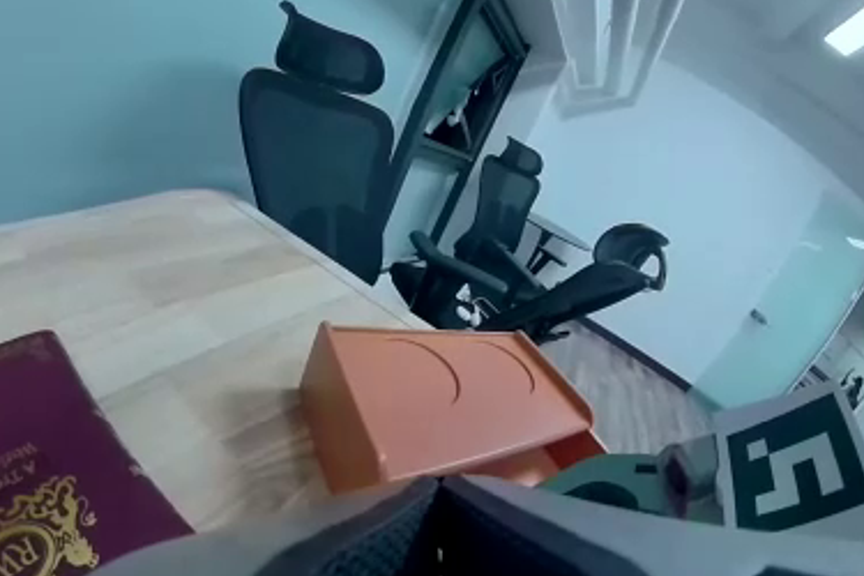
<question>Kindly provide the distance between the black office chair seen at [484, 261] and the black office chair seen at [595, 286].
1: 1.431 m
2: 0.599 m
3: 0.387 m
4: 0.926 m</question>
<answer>4</answer>
